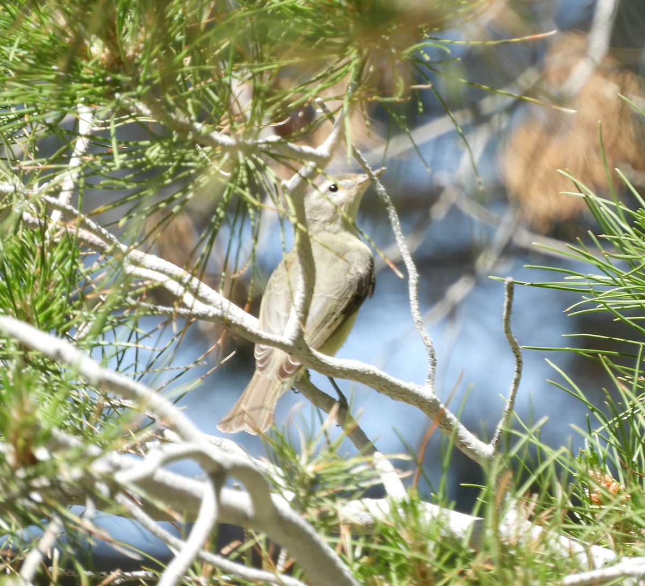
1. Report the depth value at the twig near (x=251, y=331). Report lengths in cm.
36.2 centimetres.
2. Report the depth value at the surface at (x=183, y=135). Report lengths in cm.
32.1 centimetres.
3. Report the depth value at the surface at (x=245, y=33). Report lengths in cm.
32.0 centimetres.
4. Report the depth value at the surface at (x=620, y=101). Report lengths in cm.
54.1 centimetres.
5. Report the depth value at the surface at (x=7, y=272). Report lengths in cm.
35.6 centimetres.
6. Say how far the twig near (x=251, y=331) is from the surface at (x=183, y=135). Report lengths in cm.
7.2 centimetres.
